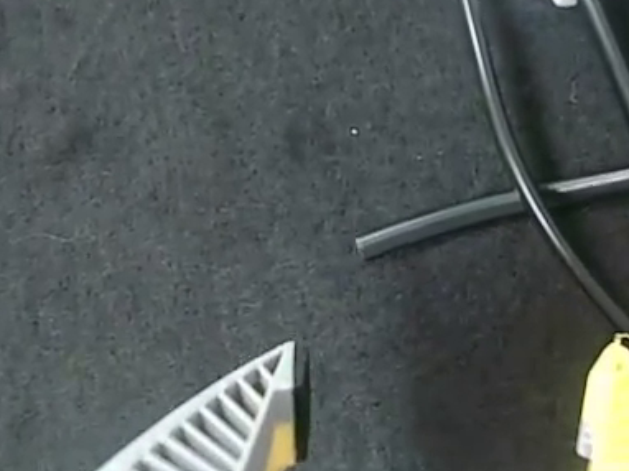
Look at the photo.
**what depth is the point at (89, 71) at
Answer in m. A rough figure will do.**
about 0.18 meters

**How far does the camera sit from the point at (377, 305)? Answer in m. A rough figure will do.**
about 0.15 meters

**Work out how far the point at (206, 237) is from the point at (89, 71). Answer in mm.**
about 51 millimeters

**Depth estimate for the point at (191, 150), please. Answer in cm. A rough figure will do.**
about 17 centimeters

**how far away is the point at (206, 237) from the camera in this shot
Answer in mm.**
about 164 millimeters

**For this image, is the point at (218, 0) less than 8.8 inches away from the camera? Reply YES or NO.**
YES

